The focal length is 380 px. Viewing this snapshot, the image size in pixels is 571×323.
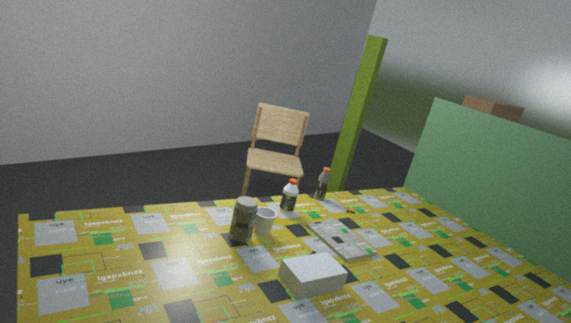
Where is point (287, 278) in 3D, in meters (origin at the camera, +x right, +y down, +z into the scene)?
(0.005, 0.332, 1.075)

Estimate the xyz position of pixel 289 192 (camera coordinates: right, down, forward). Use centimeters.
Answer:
(1.4, 11.9, 146.5)

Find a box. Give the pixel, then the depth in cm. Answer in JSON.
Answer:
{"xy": [312, 274], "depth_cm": 106.0}

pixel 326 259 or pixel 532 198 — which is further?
pixel 532 198

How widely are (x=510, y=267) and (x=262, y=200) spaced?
1027 mm

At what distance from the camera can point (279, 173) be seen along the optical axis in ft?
9.283

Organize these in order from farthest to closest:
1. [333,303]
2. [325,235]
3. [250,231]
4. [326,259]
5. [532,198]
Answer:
[532,198]
[325,235]
[250,231]
[326,259]
[333,303]

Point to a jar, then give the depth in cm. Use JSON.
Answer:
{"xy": [243, 219], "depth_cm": 119.9}

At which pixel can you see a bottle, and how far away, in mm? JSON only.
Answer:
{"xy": [322, 185], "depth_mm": 1665}

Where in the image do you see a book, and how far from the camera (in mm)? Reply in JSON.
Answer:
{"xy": [341, 240], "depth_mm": 1372}

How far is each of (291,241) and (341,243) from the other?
0.181 metres

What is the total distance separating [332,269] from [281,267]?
152 mm

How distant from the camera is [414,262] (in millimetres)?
1372

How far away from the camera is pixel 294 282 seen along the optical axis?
1.044 metres

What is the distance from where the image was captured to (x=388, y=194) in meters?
1.959

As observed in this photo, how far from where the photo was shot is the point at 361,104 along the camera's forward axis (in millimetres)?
2772

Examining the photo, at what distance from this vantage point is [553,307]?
1.296m

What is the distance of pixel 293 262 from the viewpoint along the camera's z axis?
3.602ft

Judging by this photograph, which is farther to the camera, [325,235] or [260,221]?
[325,235]

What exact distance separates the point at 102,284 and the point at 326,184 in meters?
0.990

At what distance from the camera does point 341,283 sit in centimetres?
111.5
